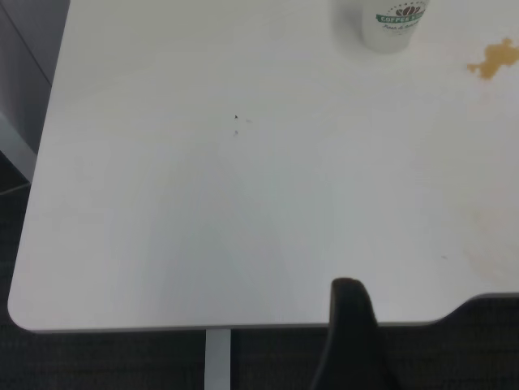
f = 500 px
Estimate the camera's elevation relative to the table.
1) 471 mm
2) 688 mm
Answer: 1
